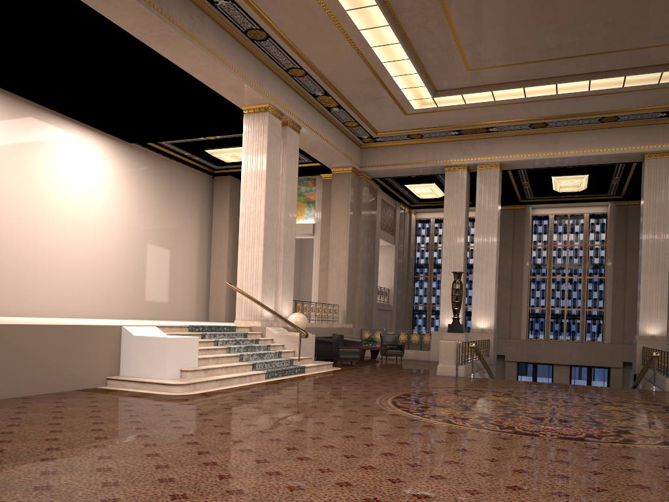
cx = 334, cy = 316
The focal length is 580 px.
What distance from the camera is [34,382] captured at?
25.8ft

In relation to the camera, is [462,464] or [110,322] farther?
[110,322]

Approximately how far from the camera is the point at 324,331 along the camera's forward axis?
17445 mm

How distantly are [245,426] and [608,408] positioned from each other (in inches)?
229

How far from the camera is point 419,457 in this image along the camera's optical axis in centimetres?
507

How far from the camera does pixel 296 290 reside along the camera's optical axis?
28581 millimetres

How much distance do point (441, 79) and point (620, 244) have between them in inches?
485

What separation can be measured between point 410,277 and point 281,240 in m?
12.3

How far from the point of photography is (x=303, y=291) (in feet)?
94.6

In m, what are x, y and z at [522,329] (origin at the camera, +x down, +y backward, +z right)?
(0.51, -24.24, 7.94)

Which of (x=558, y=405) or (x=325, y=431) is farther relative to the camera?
(x=558, y=405)

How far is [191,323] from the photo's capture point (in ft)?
49.9

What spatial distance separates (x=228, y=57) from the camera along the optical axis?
12104 millimetres

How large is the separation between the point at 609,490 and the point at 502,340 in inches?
809

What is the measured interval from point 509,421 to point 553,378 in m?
17.7

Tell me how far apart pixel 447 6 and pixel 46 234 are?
11.0 meters

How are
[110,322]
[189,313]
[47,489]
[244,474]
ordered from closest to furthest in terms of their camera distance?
[47,489] < [244,474] < [110,322] < [189,313]

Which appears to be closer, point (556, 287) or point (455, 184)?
point (455, 184)

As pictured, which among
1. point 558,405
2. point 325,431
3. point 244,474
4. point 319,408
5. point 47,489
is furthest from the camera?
point 558,405

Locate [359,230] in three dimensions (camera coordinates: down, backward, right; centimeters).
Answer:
(-299, -1988, 87)

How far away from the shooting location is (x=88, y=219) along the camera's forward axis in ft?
53.0

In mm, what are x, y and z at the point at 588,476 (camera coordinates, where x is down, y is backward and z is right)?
(1280, -4635, 2049)

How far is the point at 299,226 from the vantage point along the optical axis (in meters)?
20.7
